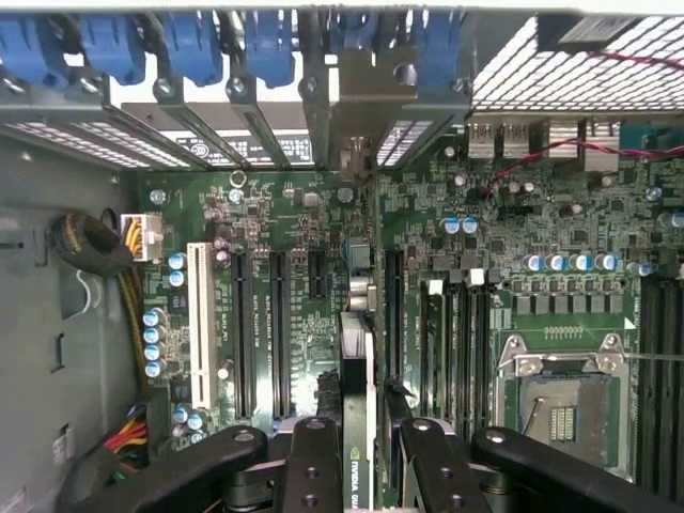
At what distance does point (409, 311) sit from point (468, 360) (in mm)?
42

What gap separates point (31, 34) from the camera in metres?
0.10

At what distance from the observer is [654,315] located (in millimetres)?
232

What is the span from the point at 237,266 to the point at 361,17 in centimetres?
14.7

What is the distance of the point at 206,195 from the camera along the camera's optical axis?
0.23m

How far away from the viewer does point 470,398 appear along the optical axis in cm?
23.2

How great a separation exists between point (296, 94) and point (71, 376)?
15.2 cm

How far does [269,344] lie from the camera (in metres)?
0.23

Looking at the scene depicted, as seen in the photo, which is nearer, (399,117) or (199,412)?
(399,117)

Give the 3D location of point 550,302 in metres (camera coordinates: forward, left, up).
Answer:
(0.227, -0.114, -0.023)

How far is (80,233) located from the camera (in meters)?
0.17

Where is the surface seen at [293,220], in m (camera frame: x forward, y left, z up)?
(0.226, 0.026, 0.022)

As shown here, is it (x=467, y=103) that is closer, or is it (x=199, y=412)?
(x=467, y=103)

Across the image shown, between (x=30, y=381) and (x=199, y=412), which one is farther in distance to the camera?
(x=199, y=412)

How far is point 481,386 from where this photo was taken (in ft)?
0.76

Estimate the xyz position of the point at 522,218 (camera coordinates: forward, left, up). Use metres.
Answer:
(0.228, -0.098, 0.023)

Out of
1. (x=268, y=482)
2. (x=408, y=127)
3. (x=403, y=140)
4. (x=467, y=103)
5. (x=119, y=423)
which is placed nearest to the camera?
(x=268, y=482)

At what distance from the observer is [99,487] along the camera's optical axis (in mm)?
174

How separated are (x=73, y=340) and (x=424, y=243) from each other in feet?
0.57

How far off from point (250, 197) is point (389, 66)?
0.13 meters

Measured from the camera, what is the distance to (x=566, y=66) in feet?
0.45

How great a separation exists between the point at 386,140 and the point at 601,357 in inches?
6.87

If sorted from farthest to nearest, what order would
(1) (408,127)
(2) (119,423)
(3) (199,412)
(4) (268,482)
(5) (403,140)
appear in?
(3) (199,412) → (2) (119,423) → (5) (403,140) → (1) (408,127) → (4) (268,482)
